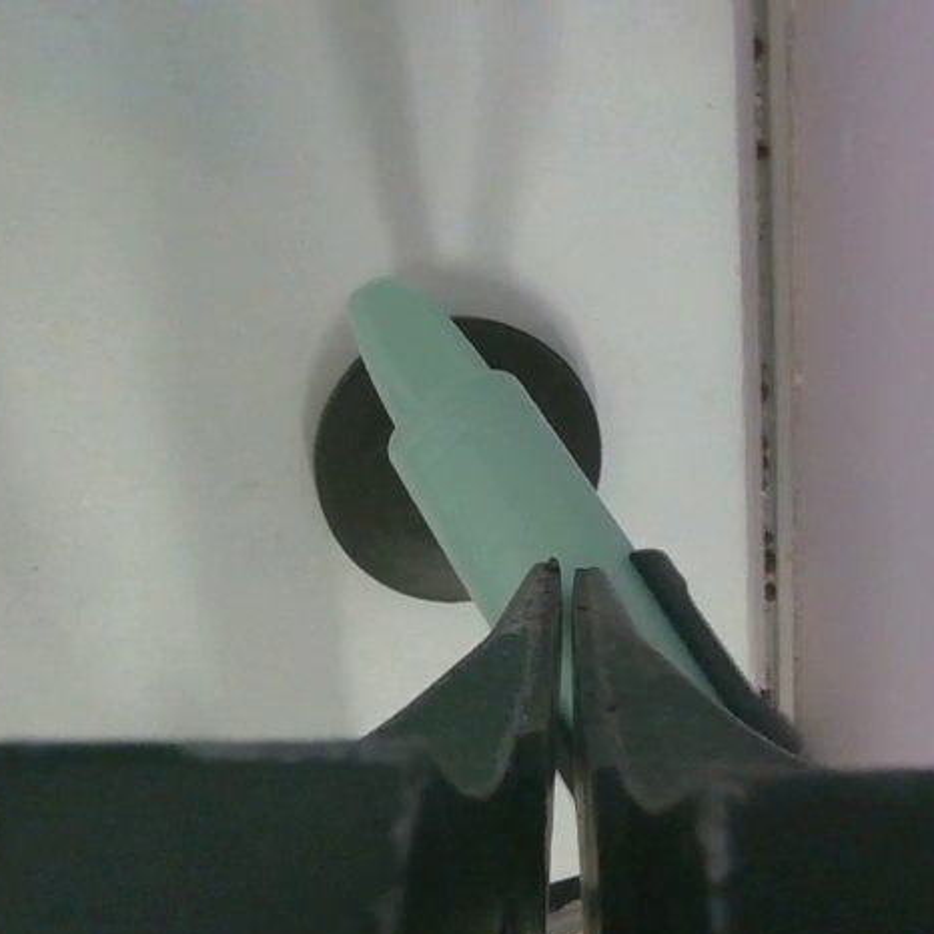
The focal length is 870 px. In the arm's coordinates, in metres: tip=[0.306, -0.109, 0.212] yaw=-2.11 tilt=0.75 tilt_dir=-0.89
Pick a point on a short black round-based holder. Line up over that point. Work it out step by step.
Short black round-based holder: pixel (381, 532)
Where the gripper would land: (408, 427)
Gap right in the image ≈ -0.012 m
Gap up in the image ≈ -0.040 m
Image right, in the arm's axes = (cos(yaw), sin(yaw)) = (cos(-2.11), sin(-2.11)) = (-0.513, -0.858)
Image up, in the arm's axes = (-sin(yaw), cos(yaw)) = (0.858, -0.513)
Move = gap right × image right + gap up × image up = -0.012 × (-0.513, -0.858) + (-0.040) × (0.858, -0.513) = (-0.028, 0.031) m
Target = tip + move = (0.306, -0.109) + (-0.028, 0.031) = (0.278, -0.078) m
Distance to move = √((-0.028)² + 0.031²) = 0.042 m
Lined up to begin with (within 0.02 m)? 0.042 ≥ 0.02, so no
